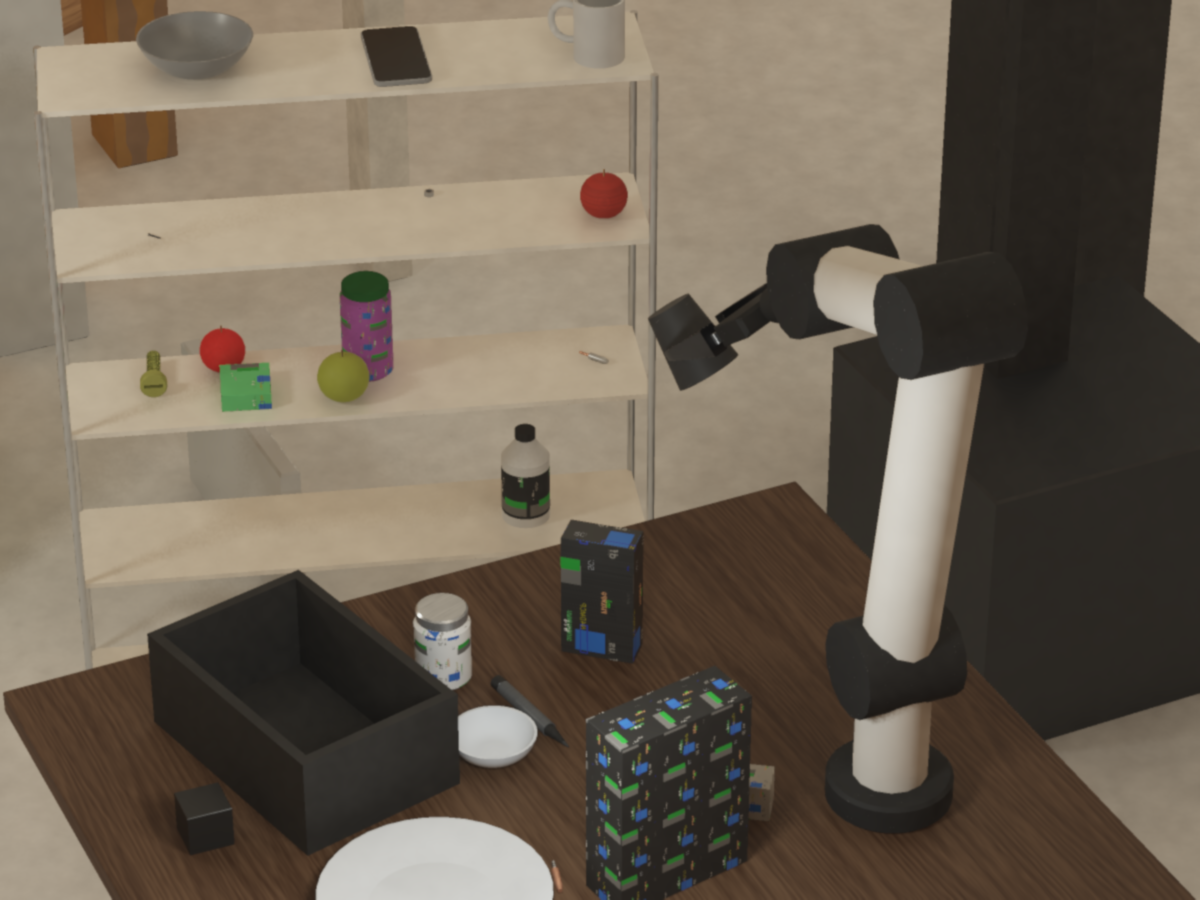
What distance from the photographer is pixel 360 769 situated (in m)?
3.834

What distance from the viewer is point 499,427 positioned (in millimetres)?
5930

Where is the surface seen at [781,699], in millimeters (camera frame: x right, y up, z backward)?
(203, -279, -4074)

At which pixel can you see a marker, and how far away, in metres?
[526,708], 4.034 metres

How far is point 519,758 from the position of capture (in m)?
3.950

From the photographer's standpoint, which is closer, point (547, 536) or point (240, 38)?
point (240, 38)

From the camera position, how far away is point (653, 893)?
3.766 m

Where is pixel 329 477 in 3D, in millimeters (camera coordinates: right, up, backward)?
(-431, -44, -5804)

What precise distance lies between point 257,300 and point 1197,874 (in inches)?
82.48

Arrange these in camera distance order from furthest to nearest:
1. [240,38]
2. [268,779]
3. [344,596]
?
[344,596], [240,38], [268,779]

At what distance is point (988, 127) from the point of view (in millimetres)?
5638

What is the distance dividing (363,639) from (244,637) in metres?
0.154

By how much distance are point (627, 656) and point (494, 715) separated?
0.195m

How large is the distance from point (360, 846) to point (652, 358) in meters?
1.361

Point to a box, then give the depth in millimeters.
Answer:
(602, 591), 4089 millimeters

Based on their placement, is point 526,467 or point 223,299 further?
point 223,299

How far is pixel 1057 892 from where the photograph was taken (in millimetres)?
3790

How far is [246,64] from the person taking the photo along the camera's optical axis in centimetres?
482.2

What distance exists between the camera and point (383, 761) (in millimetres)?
3852
